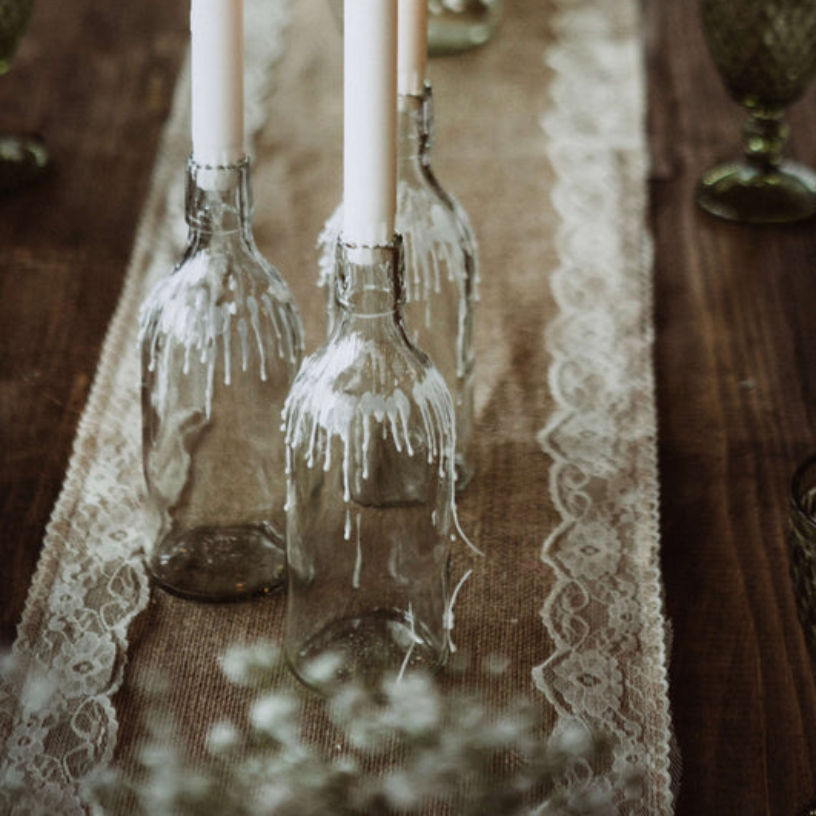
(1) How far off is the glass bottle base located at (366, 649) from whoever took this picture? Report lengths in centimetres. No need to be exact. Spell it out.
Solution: one hundred twenty-two centimetres
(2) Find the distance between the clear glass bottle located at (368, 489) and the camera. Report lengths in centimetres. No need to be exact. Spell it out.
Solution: one hundred twenty-two centimetres
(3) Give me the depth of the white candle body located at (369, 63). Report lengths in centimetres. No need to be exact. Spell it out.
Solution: one hundred twelve centimetres
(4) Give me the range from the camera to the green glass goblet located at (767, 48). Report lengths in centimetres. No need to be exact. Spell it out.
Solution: one hundred sixty centimetres
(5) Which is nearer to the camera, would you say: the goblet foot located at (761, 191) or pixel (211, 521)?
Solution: pixel (211, 521)
